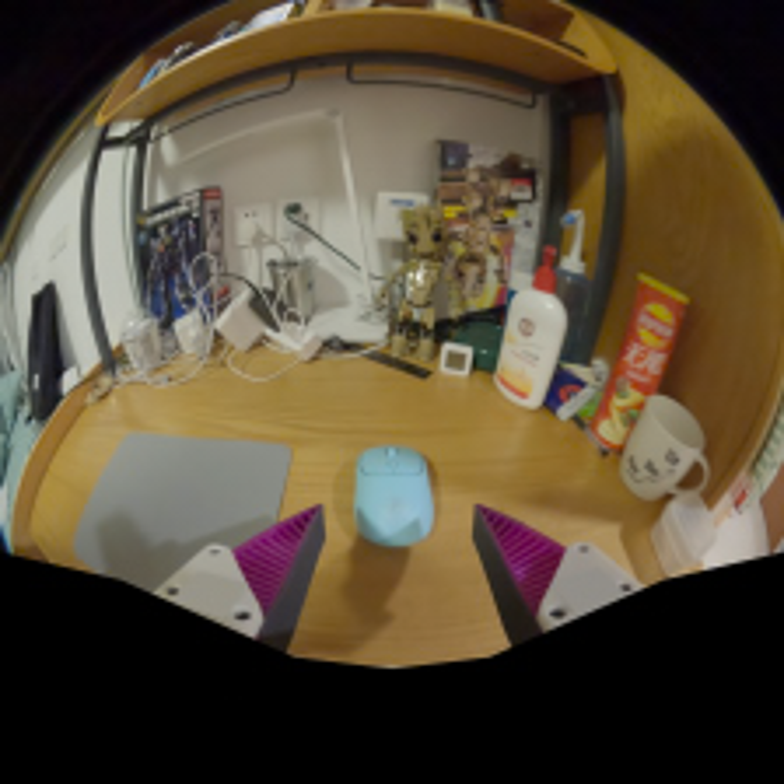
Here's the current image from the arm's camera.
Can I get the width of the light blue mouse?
roughly 6.0 cm

